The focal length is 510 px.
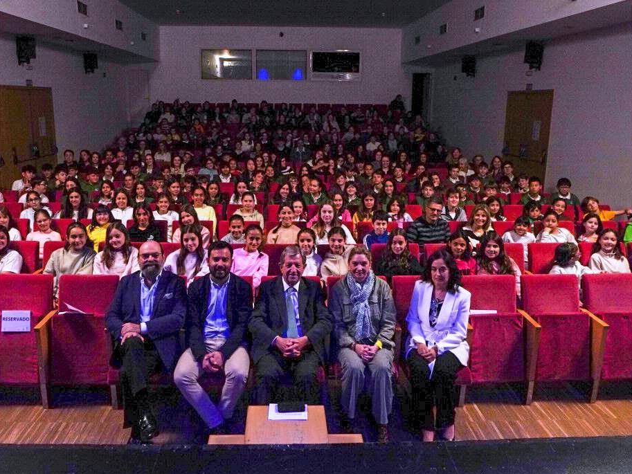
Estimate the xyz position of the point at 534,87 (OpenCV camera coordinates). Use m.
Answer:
(3.79, -2.61, 8.89)

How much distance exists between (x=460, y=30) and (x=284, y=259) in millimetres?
7847

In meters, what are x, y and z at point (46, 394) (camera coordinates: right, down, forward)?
(-1.73, 1.00, 3.27)

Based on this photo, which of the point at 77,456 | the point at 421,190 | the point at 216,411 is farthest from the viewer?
the point at 421,190

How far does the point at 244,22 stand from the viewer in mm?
13278

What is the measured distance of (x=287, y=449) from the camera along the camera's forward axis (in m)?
1.90

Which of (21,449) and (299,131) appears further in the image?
(299,131)

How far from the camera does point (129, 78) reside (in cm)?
1420

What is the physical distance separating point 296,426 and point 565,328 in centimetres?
199

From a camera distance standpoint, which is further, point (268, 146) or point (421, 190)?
point (268, 146)

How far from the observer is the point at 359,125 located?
43.9 ft

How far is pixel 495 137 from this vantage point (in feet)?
34.2

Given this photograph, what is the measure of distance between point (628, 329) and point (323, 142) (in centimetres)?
946

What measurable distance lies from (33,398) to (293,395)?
1789 millimetres

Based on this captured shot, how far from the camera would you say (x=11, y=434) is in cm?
305

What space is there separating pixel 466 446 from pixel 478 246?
2.25 m

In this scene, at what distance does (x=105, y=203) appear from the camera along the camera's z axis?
560cm

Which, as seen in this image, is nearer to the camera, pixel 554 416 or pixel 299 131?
pixel 554 416

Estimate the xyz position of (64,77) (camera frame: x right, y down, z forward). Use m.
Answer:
(-5.04, -3.22, 9.91)

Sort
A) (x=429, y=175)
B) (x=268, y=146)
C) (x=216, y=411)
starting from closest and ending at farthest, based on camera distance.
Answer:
1. (x=216, y=411)
2. (x=429, y=175)
3. (x=268, y=146)

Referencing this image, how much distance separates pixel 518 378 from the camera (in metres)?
3.52

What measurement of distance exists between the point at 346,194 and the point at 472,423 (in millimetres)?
3376

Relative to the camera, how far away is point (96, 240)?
4642 millimetres
